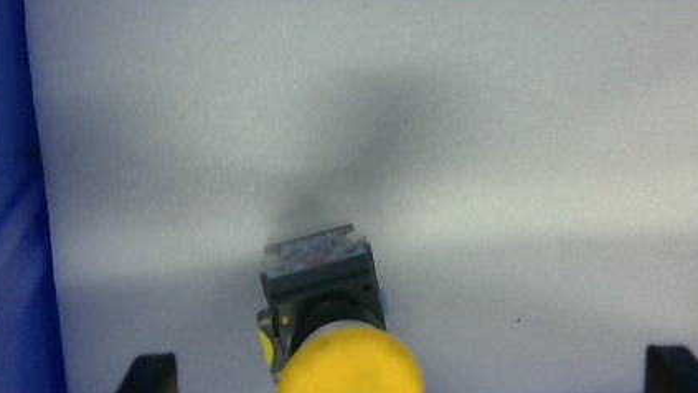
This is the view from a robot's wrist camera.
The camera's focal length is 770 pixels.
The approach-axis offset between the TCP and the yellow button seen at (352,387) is 34 millimetres.
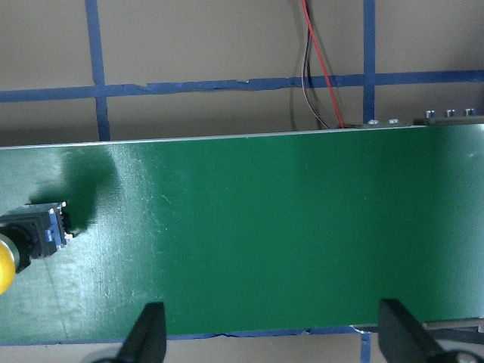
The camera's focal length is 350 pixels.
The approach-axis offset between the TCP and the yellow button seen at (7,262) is 49 millimetres.
